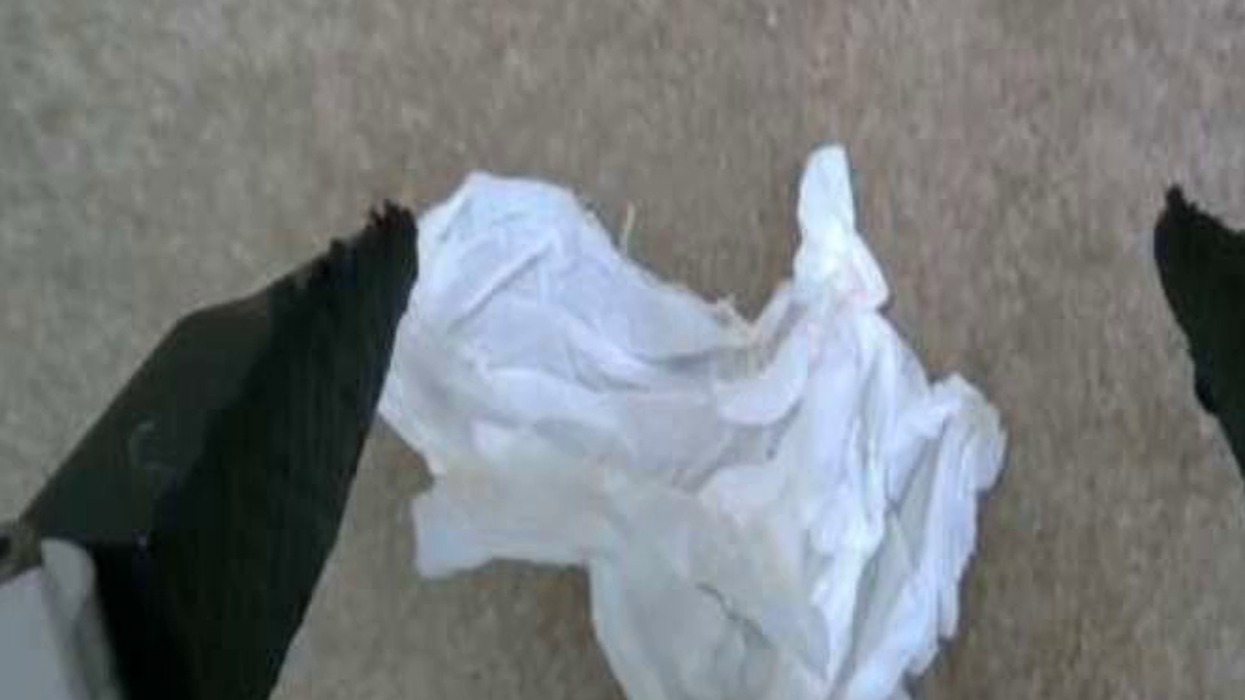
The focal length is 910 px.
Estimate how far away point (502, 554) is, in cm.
14.9
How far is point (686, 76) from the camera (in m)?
0.19
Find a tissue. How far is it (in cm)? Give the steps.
Location: (718, 488)
Edge pixels: (414, 522), (995, 479)
Size in pixels = √((995 − 414)² + (522 − 479)²) = 583 px
True size ≈ 10.2 cm
Depth = focal length × true size ÷ size in pixels = 910 × 10.2 ÷ 583 = 15.9 cm
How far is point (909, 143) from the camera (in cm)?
18.9
